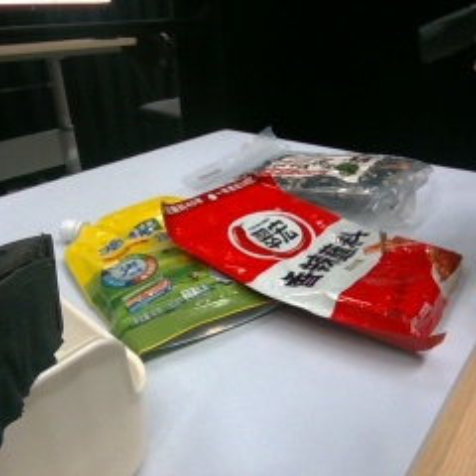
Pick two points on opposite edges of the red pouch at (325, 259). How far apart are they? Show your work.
True span ≈ 21.1 cm
Endpoints: (182, 202), (443, 307)
Span in the image = √((443 - 182)² + (307 - 202)²) = 281 px
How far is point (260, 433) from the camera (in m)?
0.214
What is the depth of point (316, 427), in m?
0.217
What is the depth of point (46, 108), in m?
2.023
